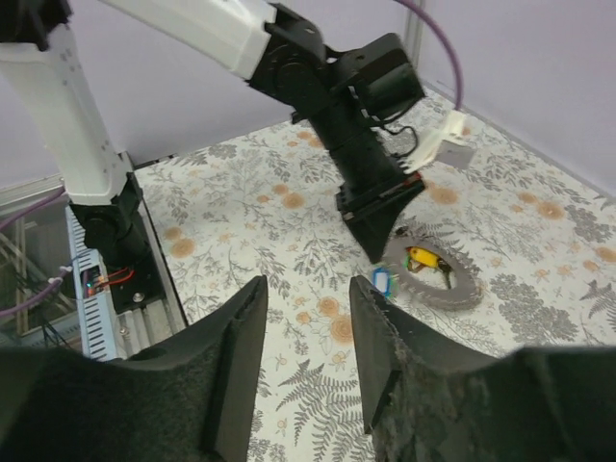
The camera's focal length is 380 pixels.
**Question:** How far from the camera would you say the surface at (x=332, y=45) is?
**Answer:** 0.856 metres.

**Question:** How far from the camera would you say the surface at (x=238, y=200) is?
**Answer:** 0.672 metres.

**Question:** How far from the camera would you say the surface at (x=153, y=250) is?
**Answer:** 0.598 metres.

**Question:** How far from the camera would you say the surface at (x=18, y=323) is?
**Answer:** 0.537 metres.

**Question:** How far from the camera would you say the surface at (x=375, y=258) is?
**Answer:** 0.473 metres.

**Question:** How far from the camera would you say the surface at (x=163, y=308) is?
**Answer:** 0.529 metres.

